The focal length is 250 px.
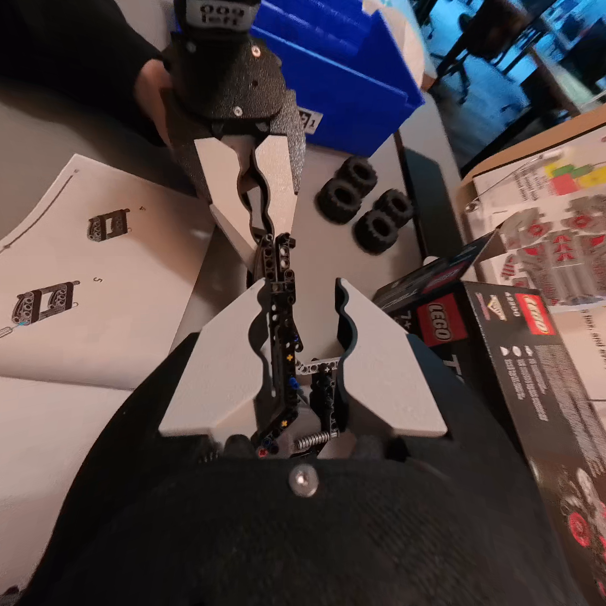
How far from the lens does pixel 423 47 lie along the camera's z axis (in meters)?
0.669

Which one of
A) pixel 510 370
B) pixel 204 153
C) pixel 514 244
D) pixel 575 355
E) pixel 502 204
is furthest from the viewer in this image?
pixel 502 204

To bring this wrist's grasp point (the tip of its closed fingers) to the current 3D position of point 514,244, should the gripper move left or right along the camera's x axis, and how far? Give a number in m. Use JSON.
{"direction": "right", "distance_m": 0.206}

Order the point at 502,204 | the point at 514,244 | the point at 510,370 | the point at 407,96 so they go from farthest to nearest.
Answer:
the point at 407,96 → the point at 502,204 → the point at 514,244 → the point at 510,370

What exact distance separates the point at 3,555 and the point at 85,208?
23.0 cm

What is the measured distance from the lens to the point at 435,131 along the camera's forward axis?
58.3cm

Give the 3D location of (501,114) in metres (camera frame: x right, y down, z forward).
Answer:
(2.706, -2.581, 3.473)

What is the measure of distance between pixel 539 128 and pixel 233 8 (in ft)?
9.196

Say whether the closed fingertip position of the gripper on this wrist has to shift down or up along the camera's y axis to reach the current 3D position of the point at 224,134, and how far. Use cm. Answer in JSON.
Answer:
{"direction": "up", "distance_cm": 10.5}

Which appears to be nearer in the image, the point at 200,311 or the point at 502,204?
the point at 200,311

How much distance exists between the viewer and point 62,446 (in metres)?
0.159

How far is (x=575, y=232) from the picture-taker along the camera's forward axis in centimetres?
22.6

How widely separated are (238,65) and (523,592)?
24.6 centimetres

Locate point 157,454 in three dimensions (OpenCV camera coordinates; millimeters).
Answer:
(-33, 34, 57)

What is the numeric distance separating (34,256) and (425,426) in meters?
0.259

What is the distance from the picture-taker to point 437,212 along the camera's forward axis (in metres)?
0.453

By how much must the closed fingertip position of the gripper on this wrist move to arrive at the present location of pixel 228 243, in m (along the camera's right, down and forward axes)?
(-0.076, -0.046, 0.107)

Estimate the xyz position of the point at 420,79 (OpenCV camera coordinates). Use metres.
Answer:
(0.268, -0.510, 0.579)

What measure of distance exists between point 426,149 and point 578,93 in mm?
1841

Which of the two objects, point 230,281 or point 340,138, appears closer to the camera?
point 230,281

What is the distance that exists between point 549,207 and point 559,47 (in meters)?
5.879

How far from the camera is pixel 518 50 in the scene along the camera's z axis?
4107mm

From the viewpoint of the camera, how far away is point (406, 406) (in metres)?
0.068

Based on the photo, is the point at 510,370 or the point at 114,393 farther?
the point at 114,393

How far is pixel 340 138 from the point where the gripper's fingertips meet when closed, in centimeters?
32.1

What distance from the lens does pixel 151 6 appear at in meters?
0.340

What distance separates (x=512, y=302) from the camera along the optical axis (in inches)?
6.78
